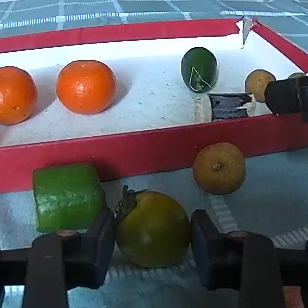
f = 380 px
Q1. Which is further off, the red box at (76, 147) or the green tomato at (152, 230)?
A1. The red box, by depth.

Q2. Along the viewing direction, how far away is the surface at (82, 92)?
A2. 25.3 cm from the camera.

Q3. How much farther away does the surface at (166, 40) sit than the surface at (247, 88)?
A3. Around 7.8 cm, I think.

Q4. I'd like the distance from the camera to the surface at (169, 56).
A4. Estimated at 36.0 cm.

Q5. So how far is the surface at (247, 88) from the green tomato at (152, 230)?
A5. Best guess: 17.7 cm.

